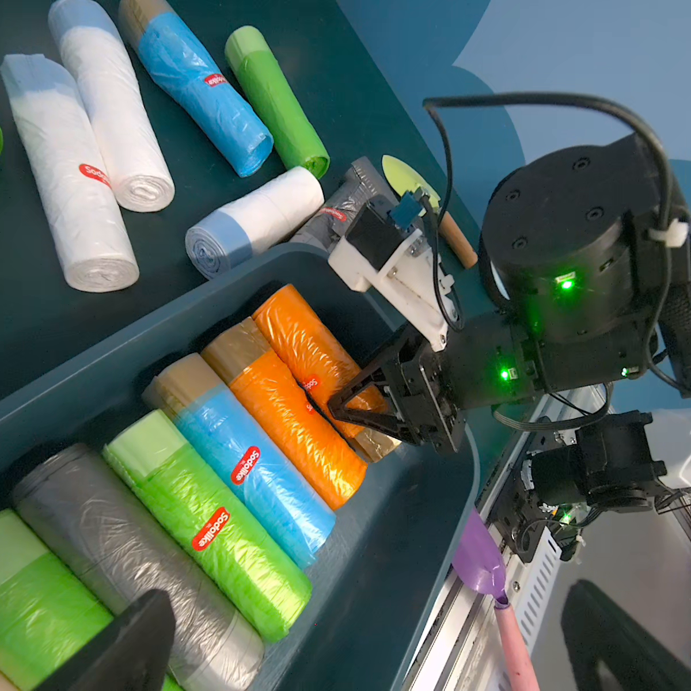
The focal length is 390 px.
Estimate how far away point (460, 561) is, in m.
0.363
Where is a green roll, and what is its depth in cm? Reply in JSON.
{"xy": [259, 75], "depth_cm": 37.3}
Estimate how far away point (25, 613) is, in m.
0.174
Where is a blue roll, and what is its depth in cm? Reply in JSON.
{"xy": [178, 63], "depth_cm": 32.0}
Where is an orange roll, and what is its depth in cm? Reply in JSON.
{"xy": [240, 356], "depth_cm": 26.9}
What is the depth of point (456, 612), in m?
0.360
